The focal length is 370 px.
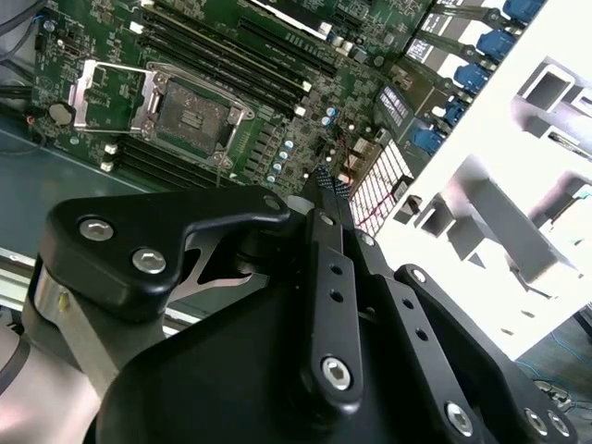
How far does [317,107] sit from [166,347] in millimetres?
303

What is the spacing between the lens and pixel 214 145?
35.5 cm

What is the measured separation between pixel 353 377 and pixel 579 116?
402 mm

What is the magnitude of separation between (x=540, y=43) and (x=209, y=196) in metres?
0.170

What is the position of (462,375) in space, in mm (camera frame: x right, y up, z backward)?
(42, -39, -91)

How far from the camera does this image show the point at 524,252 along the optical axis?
29.8 cm

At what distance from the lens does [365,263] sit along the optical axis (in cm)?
10.9

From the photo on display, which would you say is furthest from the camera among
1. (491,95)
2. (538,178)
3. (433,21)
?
(538,178)

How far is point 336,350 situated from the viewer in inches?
2.64

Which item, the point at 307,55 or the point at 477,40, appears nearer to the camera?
the point at 477,40

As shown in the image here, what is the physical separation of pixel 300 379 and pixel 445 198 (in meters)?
0.378

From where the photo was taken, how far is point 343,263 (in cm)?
9.7

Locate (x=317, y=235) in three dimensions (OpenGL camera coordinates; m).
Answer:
(0.007, -0.004, -0.107)

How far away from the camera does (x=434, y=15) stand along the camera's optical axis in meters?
0.295

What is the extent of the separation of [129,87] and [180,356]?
13.13 inches

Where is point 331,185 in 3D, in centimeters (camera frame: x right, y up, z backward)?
(1.6, 1.5, -15.4)

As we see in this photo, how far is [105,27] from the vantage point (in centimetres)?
30.7

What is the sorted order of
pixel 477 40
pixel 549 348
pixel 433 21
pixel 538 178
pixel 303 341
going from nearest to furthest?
pixel 303 341 < pixel 477 40 < pixel 433 21 < pixel 538 178 < pixel 549 348

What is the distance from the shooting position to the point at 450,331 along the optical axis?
9.8 cm

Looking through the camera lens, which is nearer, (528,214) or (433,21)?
(433,21)

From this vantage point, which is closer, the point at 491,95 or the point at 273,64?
the point at 491,95

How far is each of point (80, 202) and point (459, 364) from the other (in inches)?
3.85

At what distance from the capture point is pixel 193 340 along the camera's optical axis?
65 millimetres
